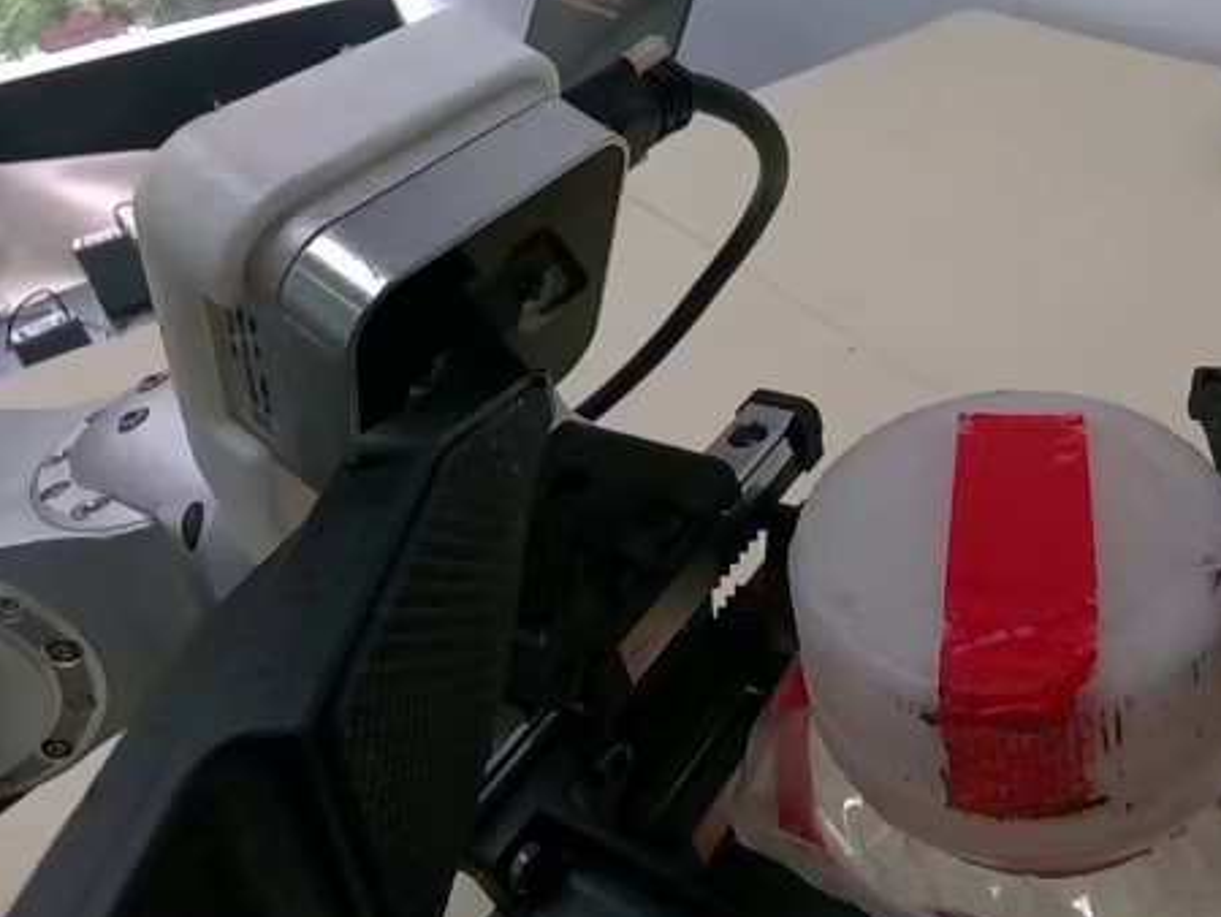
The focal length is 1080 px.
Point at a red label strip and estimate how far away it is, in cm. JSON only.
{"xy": [1024, 562], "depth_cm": 7.9}
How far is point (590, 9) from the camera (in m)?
0.864
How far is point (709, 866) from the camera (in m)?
0.125
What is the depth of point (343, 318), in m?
0.100
